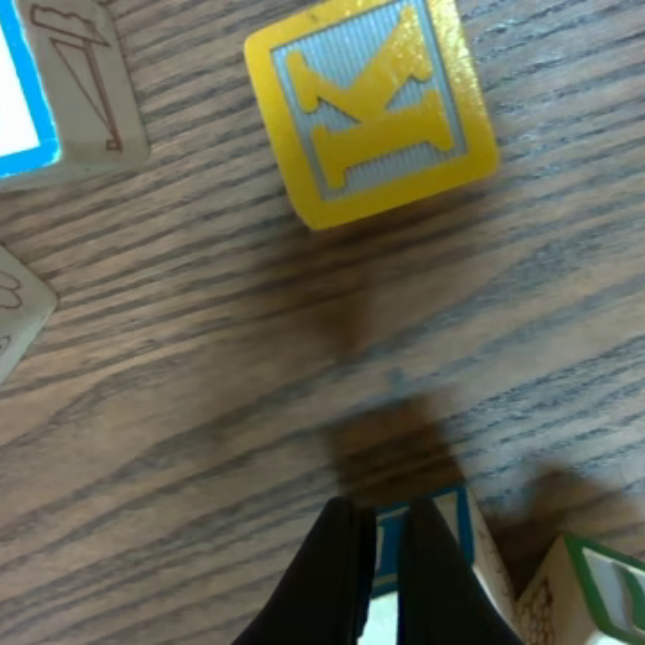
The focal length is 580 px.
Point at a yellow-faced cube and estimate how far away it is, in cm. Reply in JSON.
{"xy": [361, 68], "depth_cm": 8.1}
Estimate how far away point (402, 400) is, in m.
0.13
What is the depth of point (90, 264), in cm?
12.6
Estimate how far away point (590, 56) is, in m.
0.10
